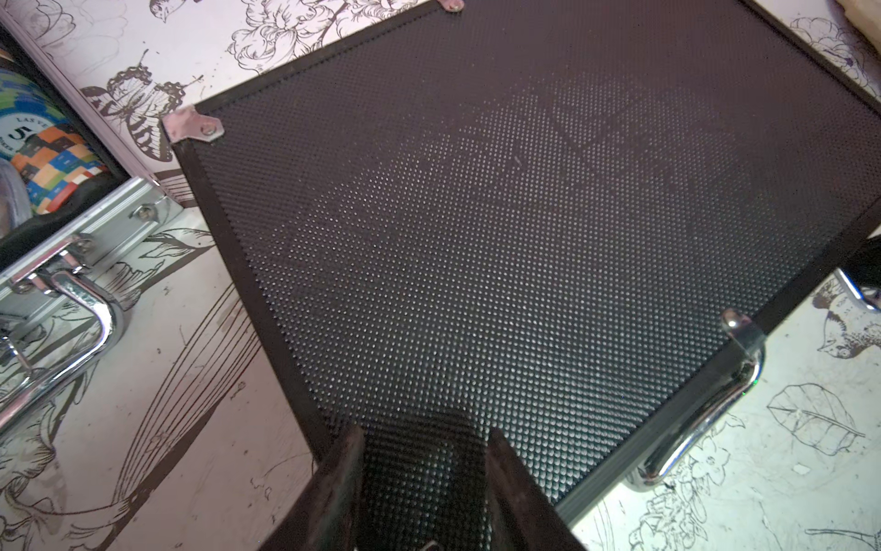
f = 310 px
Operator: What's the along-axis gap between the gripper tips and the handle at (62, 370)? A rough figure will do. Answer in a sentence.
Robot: Along the tool axis, the handle at (62, 370) sits beyond the tool tip by 5 cm.
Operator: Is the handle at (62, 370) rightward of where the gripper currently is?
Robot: No.
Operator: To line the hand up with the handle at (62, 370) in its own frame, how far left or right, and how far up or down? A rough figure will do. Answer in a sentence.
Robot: The sideways and vertical offset from the gripper's axis to the handle at (62, 370) is 18 cm left and 2 cm down.
